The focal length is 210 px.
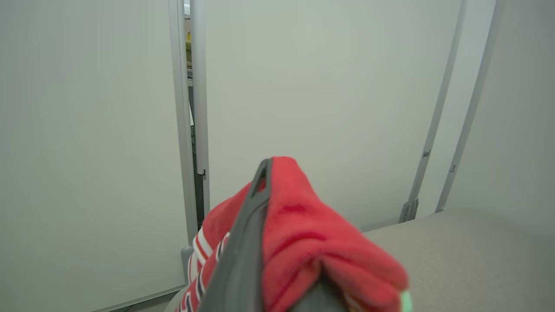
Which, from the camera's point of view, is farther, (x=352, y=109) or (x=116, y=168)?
(x=352, y=109)

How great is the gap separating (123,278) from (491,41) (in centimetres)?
154.7

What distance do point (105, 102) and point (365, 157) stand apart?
34.88 inches

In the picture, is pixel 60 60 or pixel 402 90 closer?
pixel 60 60

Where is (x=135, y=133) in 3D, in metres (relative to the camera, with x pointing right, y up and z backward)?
(-0.355, 0.054, -0.535)

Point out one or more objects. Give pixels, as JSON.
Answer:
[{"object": "jersey", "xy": [312, 242]}]

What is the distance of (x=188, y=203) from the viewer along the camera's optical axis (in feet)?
2.16

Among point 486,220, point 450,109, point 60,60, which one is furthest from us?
point 450,109

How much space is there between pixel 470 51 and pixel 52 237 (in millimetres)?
1544

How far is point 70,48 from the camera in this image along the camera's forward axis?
427mm

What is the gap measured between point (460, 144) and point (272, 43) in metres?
0.92

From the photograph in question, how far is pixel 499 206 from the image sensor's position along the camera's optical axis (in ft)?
2.57

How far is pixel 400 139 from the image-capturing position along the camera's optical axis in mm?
935

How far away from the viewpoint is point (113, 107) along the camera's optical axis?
1.630ft

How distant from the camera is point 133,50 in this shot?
1.561 ft

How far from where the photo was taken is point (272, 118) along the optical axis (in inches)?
26.26

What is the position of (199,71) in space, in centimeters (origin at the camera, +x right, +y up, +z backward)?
(-19.6, 21.5, -54.5)

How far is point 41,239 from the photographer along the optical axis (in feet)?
1.68
